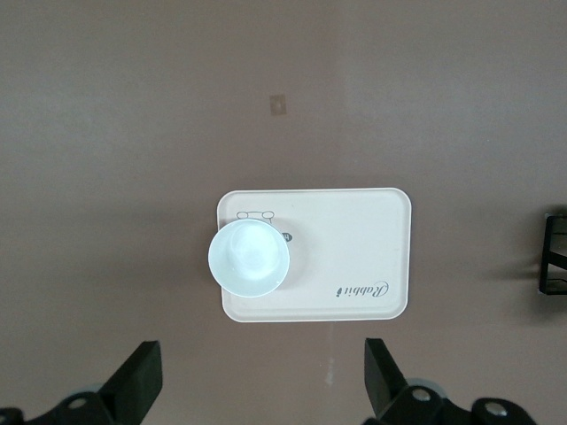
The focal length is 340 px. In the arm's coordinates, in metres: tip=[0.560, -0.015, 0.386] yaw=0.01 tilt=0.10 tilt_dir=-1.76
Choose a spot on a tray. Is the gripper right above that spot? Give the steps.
Tray: pixel (347, 235)
Spot straight below the gripper: (284, 210)
Offset right in the image ≈ 0.102 m
Offset up in the image ≈ -0.042 m
Image right, in the arm's axes = (cos(yaw), sin(yaw)) = (cos(0.01), sin(0.01)) = (1.000, 0.010)
Image up, in the arm's axes = (-sin(yaw), cos(yaw)) = (-0.010, 1.000)
Move = offset right × image right + offset up × image up = 0.102 × (1.000, 0.010) + (-0.042) × (-0.010, 1.000) = (0.102, -0.041) m
Goal = tip + move = (0.560, -0.015) + (0.102, -0.041) = (0.662, -0.056) m
Distance to move = √(0.102² + (-0.041)²) = 0.110 m
Lined up (within 0.02 m)? 0.110 ≥ 0.02, so no
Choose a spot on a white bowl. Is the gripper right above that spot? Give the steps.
White bowl: pixel (249, 252)
Spot straight below the gripper: (284, 210)
Offset right in the image ≈ -0.056 m
Offset up in the image ≈ -0.063 m
Image right, in the arm's axes = (cos(yaw), sin(yaw)) = (cos(0.01), sin(0.01)) = (1.000, 0.010)
Image up, in the arm's axes = (-sin(yaw), cos(yaw)) = (-0.010, 1.000)
Move = offset right × image right + offset up × image up = -0.056 × (1.000, 0.010) + (-0.063) × (-0.010, 1.000) = (-0.055, -0.064) m
Goal = tip + move = (0.560, -0.015) + (-0.055, -0.064) = (0.505, -0.079) m
Distance to move = √((-0.055)² + (-0.064)²) = 0.084 m
Lined up (within 0.02 m)? 0.084 ≥ 0.02, so no
